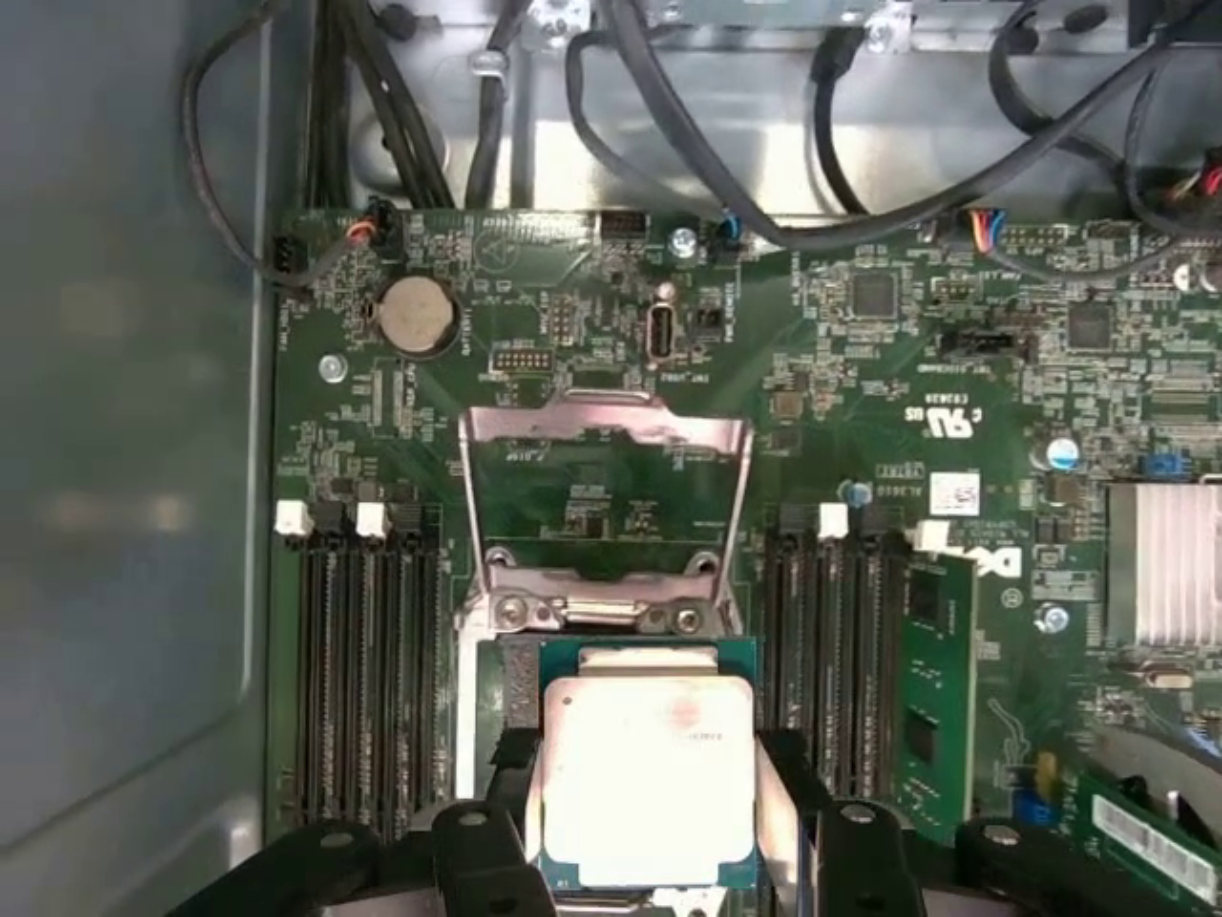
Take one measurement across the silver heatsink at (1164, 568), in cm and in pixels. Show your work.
True span ≈ 4.0 cm
Edges: (1164, 484), (1164, 644)
Span in the image = 644 − 484 = 160 px
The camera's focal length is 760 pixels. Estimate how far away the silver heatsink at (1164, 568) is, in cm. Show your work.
Distance from the camera = focal length × true span / span in the image = 760 × 4.0 / 160 = 19.0 cm
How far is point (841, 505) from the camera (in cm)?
18.4
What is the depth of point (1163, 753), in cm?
15.7
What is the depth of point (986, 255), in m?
0.19
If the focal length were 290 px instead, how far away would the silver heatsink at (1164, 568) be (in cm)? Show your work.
Distance from the camera = focal length × true span / span in the image = 290 × 4.0 / 160 = 7.2 cm
